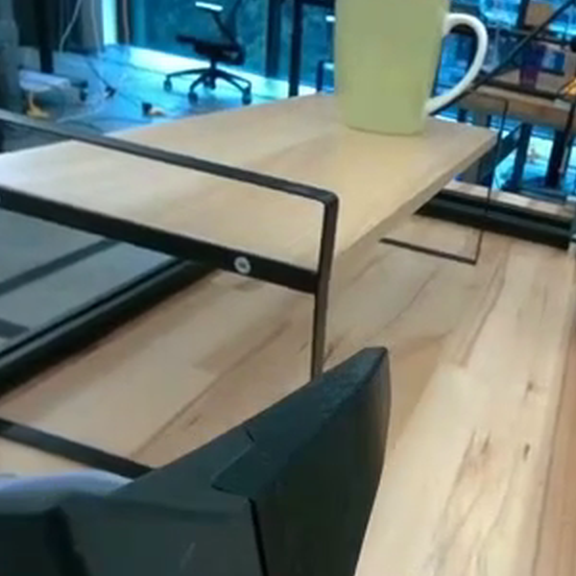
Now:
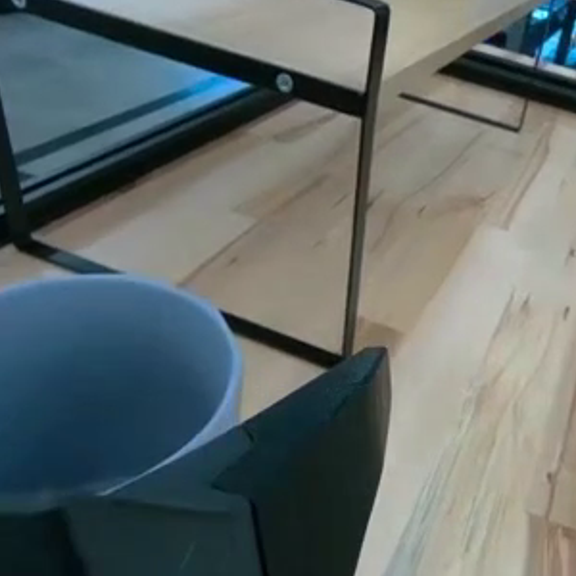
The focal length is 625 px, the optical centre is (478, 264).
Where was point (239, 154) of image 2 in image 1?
[201, 306]
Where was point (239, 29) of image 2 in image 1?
[200, 213]
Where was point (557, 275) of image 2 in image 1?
[516, 411]
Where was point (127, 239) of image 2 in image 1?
[87, 405]
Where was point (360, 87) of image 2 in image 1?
[312, 267]
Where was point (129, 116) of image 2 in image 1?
[93, 250]
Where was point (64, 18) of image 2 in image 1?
[34, 211]
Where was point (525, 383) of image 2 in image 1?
[487, 531]
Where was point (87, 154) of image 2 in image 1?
[49, 319]
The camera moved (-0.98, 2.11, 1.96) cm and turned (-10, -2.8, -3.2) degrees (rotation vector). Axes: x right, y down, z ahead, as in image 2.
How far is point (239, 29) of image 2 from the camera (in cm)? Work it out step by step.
In image 1: (200, 213)
Lens distortion: small
Without the rotation = (200, 213) rotated by (10, 2.8, 3.2) degrees = (234, 88)
Shift in y = 88 − 29 = 59 px
Pixels from centre = 88 − 264 = -176 px
Depth = (focal length × move down − pixels from centre × move ahead) / shift = (625 × 2.11 − (-176) × 1.96) / 59 = (1318.75 − (-344.96)) / 59 = 1663.71 / 59 = 28.2 cm
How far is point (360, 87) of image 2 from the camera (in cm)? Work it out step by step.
In image 1: (312, 267)
Lens distortion: small
Without the rotation = (312, 267) rotated by (10, 2.8, 3.2) degrees = (345, 149)
Shift in y = 149 − 87 = 62 px
Pixels from centre = 149 − 264 = -115 px
Depth = (focal length × move down − pixels from centre × move ahead) / shift = (625 × 2.11 − (-115) × 1.96) / 62 = (1318.75 − (-225.4)) / 62 = 1544.15 / 62 = 24.9 cm
